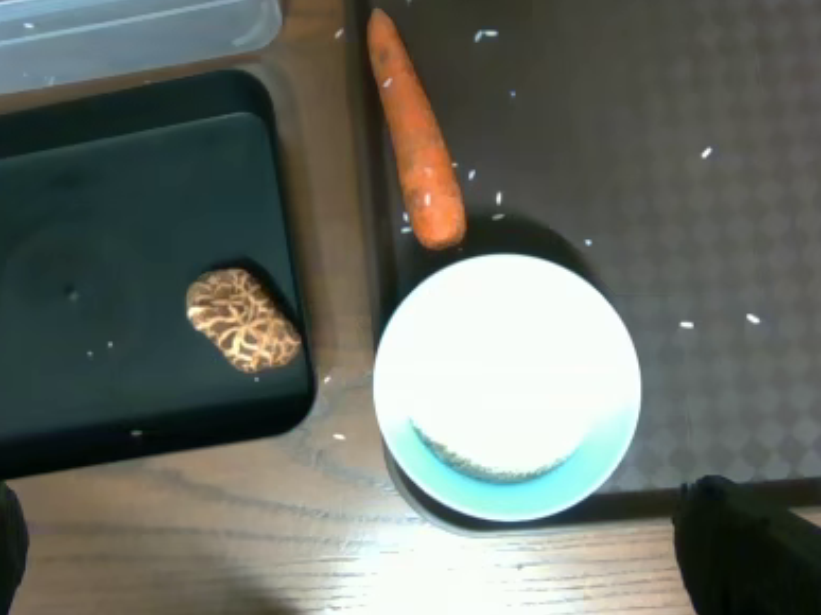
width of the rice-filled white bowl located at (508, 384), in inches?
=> 4.8
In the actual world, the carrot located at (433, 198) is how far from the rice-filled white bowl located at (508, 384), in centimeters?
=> 10.1
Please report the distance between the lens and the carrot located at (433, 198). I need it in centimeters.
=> 34.3
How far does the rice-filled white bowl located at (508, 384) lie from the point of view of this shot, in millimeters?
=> 346
